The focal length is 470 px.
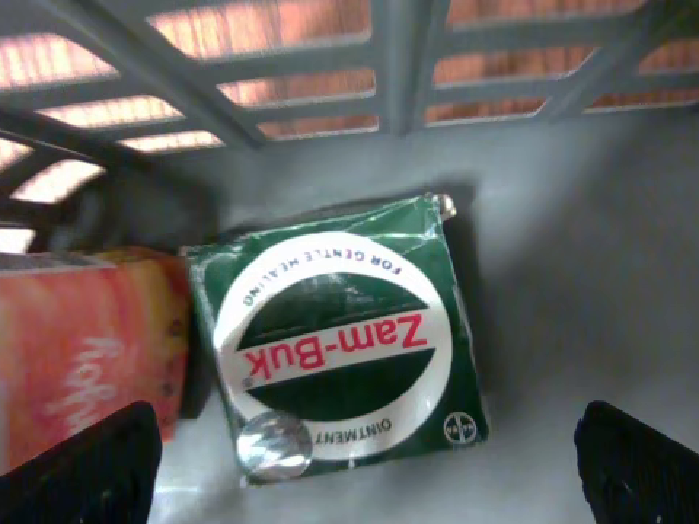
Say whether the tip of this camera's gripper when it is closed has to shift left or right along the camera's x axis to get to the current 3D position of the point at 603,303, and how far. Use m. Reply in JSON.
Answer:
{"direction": "right", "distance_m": 0.070}

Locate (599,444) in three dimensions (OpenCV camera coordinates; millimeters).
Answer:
(44, 33, 82)

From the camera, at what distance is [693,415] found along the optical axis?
0.131 metres

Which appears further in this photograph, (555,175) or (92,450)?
(555,175)

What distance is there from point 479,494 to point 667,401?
6.1 centimetres

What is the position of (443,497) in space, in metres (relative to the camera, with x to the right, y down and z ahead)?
(0.028, 0.071, 0.141)

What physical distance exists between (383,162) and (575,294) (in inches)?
2.59

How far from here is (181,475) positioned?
14.5 centimetres

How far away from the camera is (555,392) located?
0.135 meters

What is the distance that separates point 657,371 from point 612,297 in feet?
0.083

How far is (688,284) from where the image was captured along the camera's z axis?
0.128 meters

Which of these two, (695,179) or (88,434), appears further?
(695,179)

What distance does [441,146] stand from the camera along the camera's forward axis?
0.131m

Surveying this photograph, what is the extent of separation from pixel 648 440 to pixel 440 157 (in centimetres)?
8.5

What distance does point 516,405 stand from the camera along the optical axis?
136 millimetres

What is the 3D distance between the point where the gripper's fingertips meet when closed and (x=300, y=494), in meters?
0.063

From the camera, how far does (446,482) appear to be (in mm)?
140

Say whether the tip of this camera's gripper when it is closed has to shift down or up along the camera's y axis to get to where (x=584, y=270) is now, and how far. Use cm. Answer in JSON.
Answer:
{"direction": "up", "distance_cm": 3.2}

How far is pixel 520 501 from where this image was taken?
0.454ft

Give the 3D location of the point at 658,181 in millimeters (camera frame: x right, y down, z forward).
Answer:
(84, -22, 125)

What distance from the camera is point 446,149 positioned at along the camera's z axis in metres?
0.131

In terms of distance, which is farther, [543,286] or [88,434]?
[543,286]

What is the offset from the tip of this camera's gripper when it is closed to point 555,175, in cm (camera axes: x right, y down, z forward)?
(5.5, -5.8, 3.2)

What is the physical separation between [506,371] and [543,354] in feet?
0.039
